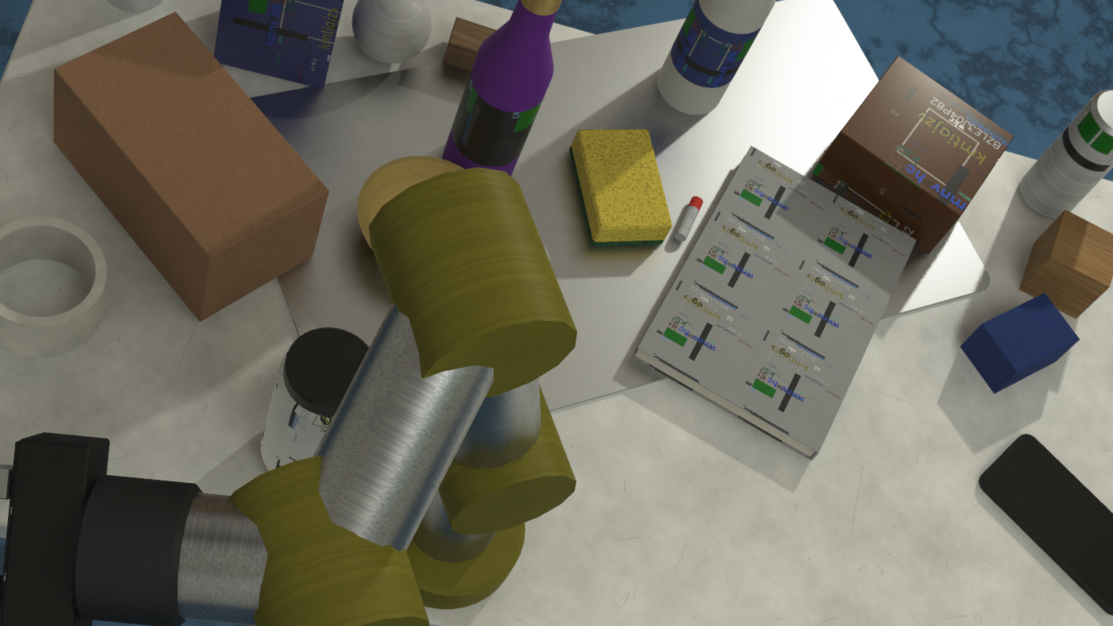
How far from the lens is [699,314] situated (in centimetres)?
138.4

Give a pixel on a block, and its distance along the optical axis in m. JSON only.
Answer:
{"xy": [1019, 342], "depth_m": 1.425}

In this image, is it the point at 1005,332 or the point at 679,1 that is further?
the point at 679,1

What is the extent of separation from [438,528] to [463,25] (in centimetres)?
48.5

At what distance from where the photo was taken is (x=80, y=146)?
128.7 cm

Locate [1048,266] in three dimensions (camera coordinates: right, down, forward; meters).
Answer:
(0.423, -0.040, 1.469)

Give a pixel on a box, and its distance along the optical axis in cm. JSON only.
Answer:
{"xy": [913, 154], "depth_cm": 146.1}

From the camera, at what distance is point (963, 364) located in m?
1.45

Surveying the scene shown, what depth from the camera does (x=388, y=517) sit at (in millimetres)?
865

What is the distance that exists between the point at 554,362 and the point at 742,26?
58.3cm

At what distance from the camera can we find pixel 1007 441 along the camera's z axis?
1.42 meters

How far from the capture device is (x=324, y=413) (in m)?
1.13

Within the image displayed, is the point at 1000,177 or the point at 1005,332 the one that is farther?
the point at 1000,177

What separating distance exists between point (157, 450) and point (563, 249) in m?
0.37

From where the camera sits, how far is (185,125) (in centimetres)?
125.2

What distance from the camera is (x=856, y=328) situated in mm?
1417

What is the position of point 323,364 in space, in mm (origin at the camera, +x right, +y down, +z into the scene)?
(-156, 34, 1140)

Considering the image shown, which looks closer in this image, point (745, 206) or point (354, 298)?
point (354, 298)

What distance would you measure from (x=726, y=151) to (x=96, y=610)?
79.3 cm
